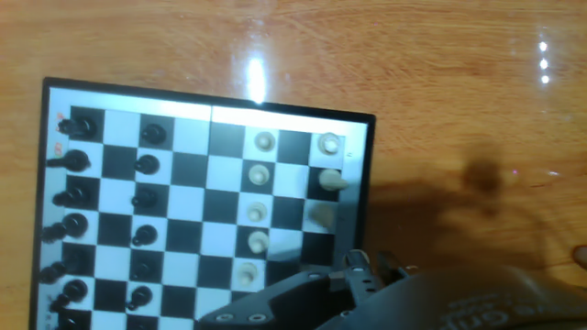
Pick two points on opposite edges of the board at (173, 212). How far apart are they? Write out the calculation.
Actual span: about 21.7 cm
Edges: (36, 203), (362, 226)
Apparent span = sqrt((362 - 36)^2 + (226 - 203)^2) = 327 px
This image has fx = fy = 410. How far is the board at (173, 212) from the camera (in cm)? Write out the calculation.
Distance = focal length * actual span / apparent span = 410 * 21.7 / 327 = 27.2 cm
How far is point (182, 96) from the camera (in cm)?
27.2
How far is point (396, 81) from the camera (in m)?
0.291
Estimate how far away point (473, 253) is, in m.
0.301
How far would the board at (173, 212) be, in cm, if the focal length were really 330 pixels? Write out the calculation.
Distance = focal length * actual span / apparent span = 330 * 21.7 / 327 = 21.9 cm
